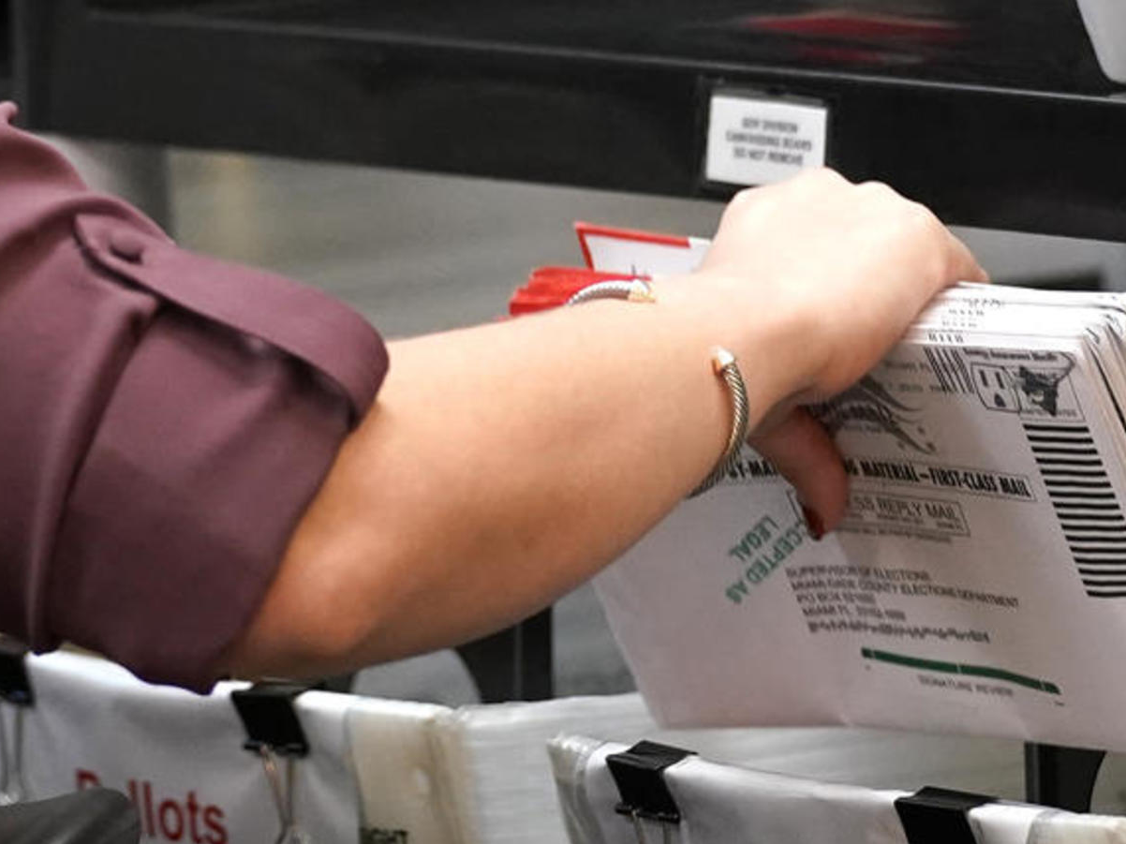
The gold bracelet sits 1.3 m from the camera.
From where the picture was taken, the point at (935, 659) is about 1.5 m away.
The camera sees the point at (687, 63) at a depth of 1.7 m.
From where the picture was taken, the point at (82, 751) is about 1.7 m away.
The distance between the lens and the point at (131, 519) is 1.2 m.
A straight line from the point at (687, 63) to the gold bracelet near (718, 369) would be 0.4 m long.
